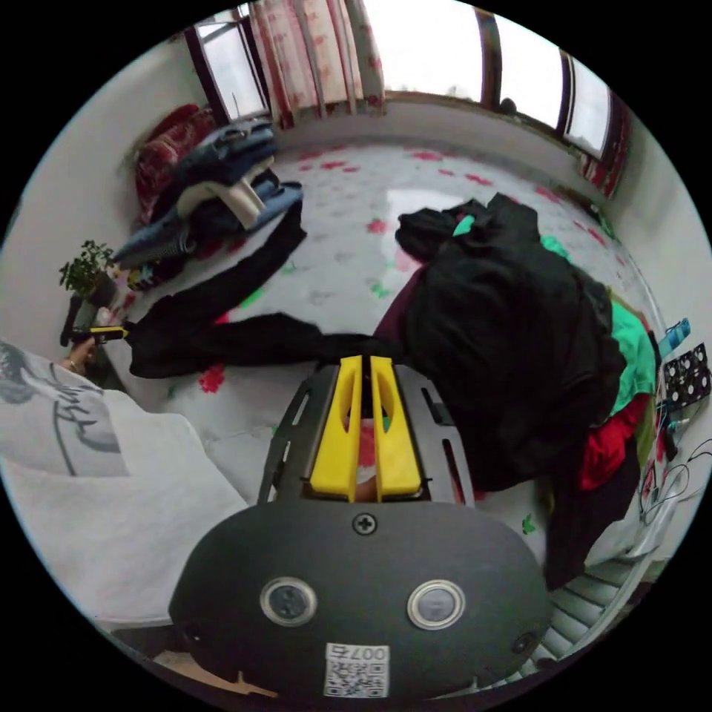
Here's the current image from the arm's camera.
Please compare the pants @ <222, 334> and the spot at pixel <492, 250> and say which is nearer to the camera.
the spot at pixel <492, 250>
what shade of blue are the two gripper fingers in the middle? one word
Yellow
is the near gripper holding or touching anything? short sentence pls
Its fingertips are at the edge of a piece of black clothing and seem to be touching or gripping it.
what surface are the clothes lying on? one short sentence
They're on a large pale surface, likely a bed, covered with a floral-patterned sheet.
